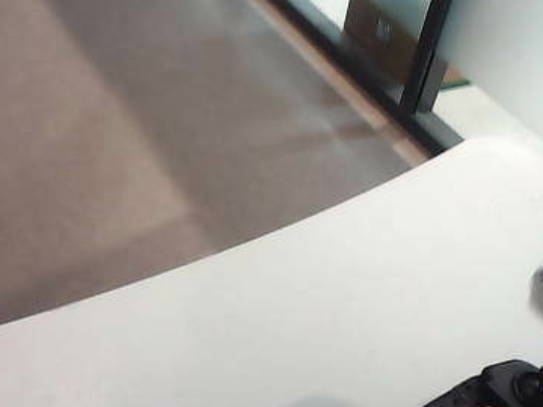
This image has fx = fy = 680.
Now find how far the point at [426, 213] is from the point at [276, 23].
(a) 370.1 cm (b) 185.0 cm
(b)
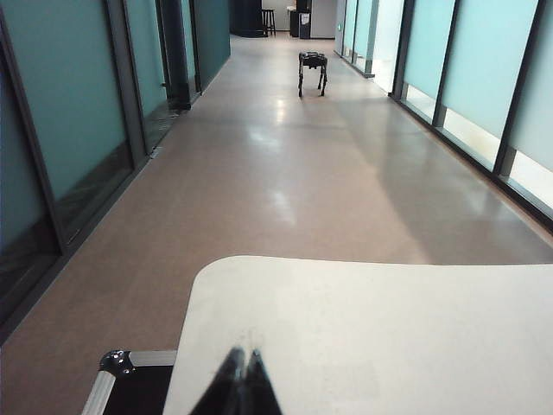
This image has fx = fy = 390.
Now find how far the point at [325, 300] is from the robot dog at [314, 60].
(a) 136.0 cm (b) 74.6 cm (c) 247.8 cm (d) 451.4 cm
(d)
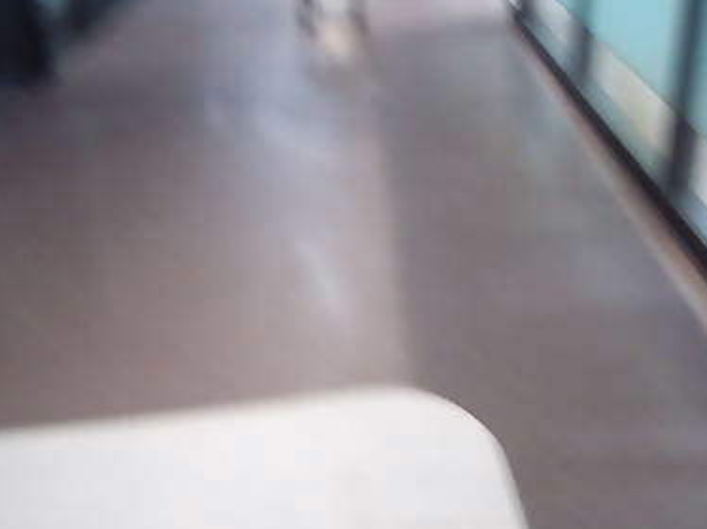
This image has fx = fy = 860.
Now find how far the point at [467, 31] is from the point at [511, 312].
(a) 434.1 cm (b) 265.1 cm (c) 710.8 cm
(b)
